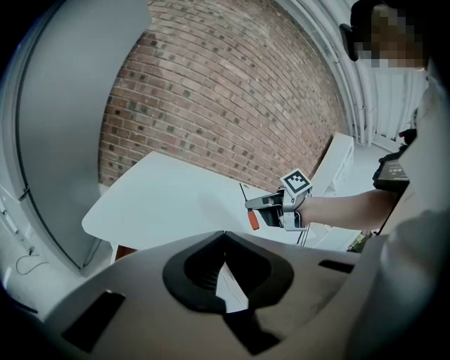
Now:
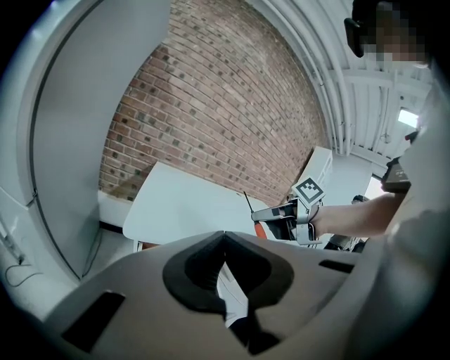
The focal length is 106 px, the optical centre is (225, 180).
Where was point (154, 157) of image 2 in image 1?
[149, 146]
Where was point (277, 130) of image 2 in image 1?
[290, 111]
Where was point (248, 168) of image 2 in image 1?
[257, 156]
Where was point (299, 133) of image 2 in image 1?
[316, 117]
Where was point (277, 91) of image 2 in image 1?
[286, 67]
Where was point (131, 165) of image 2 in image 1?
[127, 157]
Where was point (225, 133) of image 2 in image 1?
[227, 114]
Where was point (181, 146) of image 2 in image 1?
[176, 133]
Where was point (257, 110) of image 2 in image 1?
[264, 87]
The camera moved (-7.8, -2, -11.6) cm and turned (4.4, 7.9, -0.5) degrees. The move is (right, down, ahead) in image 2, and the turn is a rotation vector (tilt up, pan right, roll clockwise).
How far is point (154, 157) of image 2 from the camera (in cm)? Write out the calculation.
Same point in image 1: (149, 146)
Lens distortion: too large to triangulate
Estimated depth: about 64.3 cm
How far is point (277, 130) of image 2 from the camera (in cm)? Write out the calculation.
Same point in image 1: (290, 111)
Lens distortion: too large to triangulate
Estimated depth: about 100.3 cm
